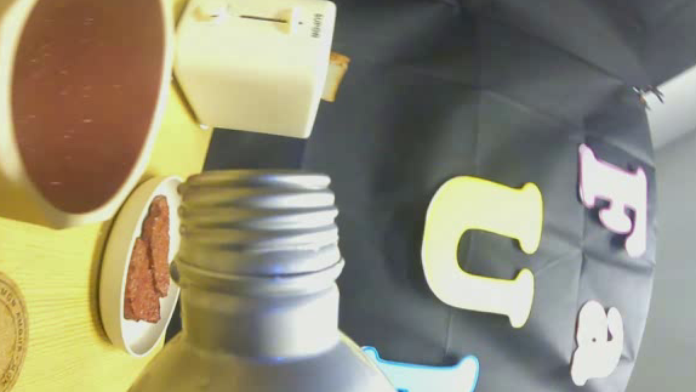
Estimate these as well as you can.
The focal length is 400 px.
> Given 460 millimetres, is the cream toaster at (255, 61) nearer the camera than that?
Yep
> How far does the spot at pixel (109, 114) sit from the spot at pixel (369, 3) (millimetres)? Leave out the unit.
949
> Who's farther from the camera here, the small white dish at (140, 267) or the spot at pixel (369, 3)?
spot at pixel (369, 3)
